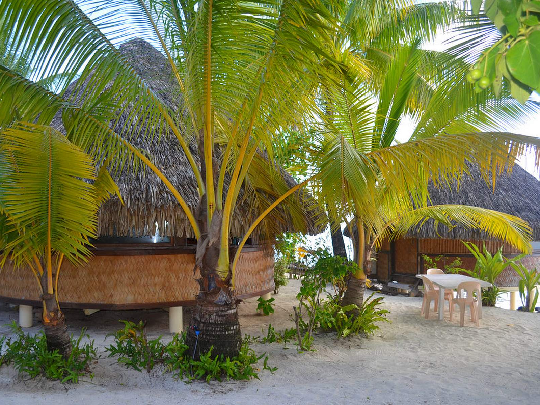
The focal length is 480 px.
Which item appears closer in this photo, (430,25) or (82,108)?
(82,108)

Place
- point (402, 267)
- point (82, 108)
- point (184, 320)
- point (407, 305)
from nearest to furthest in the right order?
point (82, 108)
point (184, 320)
point (407, 305)
point (402, 267)

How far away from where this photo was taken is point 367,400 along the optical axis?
3.82 meters

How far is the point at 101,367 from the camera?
4344 millimetres

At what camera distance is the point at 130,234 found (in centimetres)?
600

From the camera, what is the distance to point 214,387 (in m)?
3.92

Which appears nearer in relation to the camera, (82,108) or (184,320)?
(82,108)

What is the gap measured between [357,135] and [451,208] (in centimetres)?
157

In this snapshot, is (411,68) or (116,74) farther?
(411,68)

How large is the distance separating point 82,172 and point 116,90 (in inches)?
32.2

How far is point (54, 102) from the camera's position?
413 centimetres

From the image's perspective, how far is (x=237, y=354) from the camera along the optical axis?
4.26 meters

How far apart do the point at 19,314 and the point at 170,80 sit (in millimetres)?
4087

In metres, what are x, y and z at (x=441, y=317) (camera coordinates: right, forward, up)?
(2.52, 7.13, -1.69)

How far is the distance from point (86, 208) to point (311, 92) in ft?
6.71

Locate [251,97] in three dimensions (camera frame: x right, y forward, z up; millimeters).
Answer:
(-144, 3812, 837)

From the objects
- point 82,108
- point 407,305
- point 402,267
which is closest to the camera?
point 82,108

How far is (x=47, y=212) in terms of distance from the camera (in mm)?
3675

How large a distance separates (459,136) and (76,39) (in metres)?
3.20

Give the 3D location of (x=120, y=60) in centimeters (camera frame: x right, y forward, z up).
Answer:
(-126, 402, 120)

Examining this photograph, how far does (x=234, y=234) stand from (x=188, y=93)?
2.66m

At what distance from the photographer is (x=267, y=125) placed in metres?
3.99

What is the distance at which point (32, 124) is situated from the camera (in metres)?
3.44
